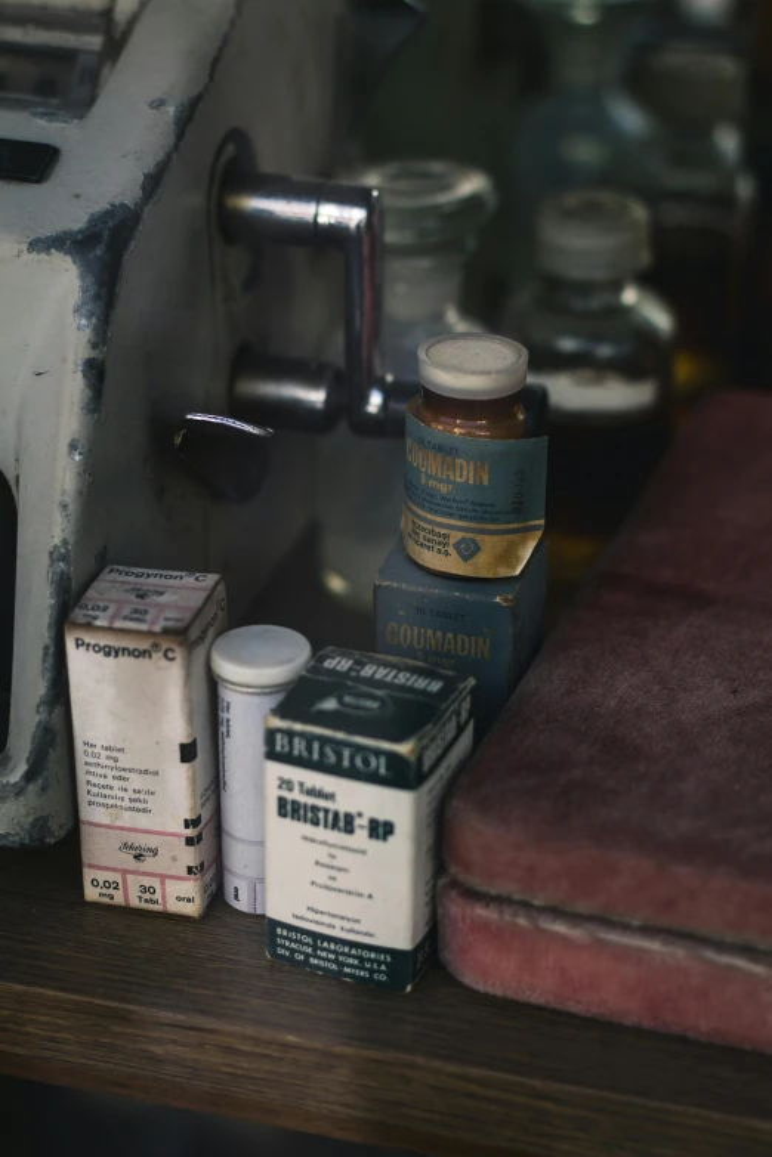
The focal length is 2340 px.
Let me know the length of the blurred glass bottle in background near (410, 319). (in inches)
4.9in
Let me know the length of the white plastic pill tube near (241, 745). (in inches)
2.5in
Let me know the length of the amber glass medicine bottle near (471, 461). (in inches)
2.2in
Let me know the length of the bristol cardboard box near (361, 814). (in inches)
2.7in
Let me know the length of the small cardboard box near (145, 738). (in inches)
3.0in
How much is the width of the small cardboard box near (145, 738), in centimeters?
3.0cm
